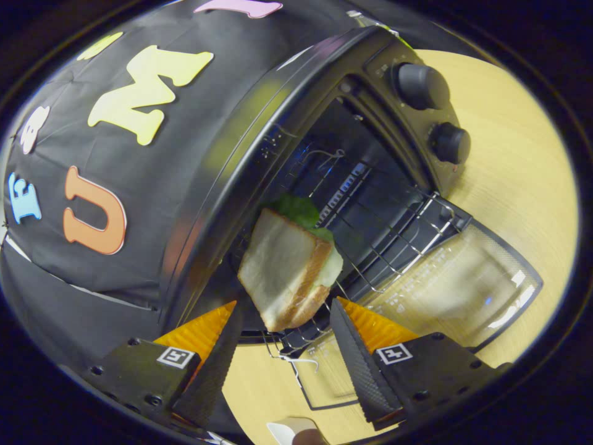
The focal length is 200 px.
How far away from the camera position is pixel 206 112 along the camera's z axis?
1.207 feet

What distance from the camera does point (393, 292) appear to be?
0.177m

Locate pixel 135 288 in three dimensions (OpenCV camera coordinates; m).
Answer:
(-0.591, 0.276, 0.531)

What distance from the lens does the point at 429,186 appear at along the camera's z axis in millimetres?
145

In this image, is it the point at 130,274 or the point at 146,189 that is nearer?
the point at 146,189

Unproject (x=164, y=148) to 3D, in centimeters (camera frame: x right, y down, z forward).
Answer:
(-31.1, -20.9, 38.0)

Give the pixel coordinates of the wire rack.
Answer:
[397,235]

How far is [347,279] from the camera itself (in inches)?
8.70

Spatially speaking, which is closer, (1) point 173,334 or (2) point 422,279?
(1) point 173,334

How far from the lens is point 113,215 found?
0.401 m

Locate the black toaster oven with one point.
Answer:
(230, 173)

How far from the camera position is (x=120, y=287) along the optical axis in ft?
1.655

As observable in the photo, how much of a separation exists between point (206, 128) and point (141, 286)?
25.21 inches

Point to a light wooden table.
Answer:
[514, 154]

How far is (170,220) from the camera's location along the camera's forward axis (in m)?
0.462

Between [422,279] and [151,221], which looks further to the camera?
[151,221]

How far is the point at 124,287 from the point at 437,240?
0.885 meters

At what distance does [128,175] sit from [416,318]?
64.4 centimetres

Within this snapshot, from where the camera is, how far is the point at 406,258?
17.5 cm

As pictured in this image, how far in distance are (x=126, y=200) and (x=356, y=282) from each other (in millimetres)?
573
